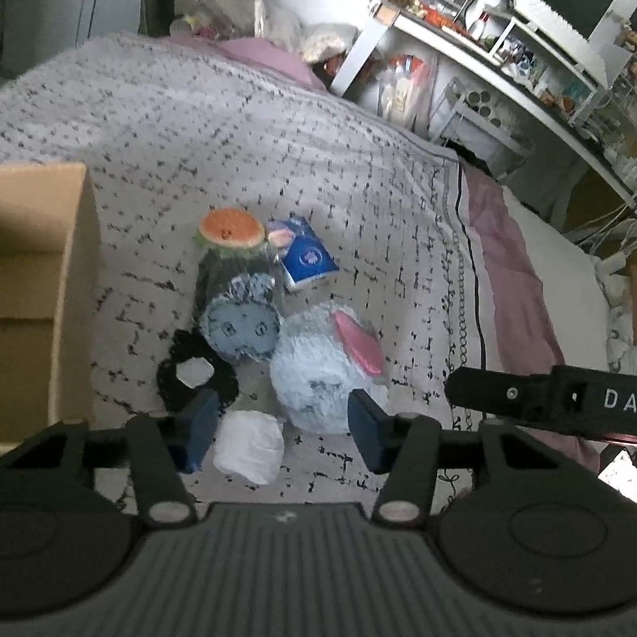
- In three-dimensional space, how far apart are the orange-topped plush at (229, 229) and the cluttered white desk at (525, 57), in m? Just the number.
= 1.107
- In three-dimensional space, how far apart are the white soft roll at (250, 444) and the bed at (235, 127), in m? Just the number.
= 0.438
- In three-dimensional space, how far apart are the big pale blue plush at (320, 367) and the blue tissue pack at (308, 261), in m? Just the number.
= 0.135
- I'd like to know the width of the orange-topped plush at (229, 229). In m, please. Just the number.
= 0.060
